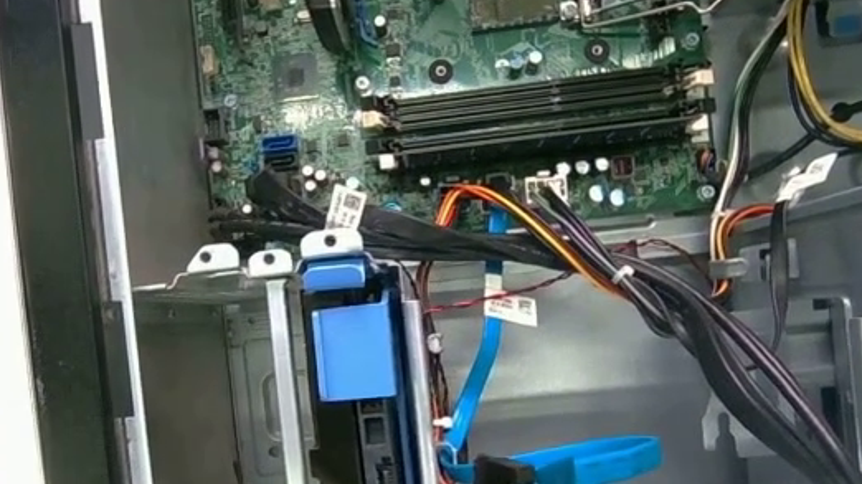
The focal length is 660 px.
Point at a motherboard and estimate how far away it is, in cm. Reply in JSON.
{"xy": [397, 61], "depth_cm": 32.1}
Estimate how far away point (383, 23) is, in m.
0.31
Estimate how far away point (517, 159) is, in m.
0.31
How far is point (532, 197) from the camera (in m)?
0.29
